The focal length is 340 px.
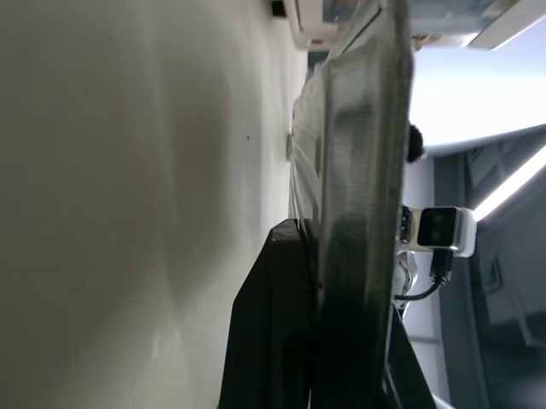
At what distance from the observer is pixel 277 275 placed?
0.067m

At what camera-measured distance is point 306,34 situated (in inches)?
10.53

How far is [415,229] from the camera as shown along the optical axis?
1.201ft

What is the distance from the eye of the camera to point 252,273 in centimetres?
7.1
